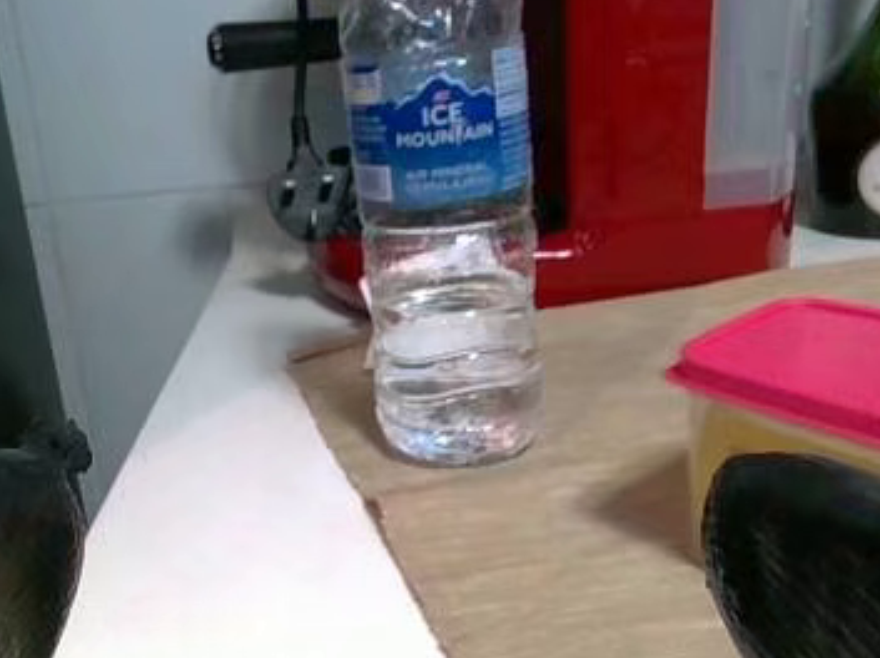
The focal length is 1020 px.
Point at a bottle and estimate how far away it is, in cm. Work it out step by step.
Pixel: (432, 21)
Endpoints: (355, 149), (527, 137)
Span in pixels = sqrt((527 - 355)^2 + (149 - 137)^2) = 172 px
True span ≈ 5.6 cm
Depth = focal length * true span / span in pixels = 1020 * 5.6 / 172 = 33.2 cm
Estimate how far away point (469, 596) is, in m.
0.287
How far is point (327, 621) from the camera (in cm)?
28.6
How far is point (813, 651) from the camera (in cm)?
8.2
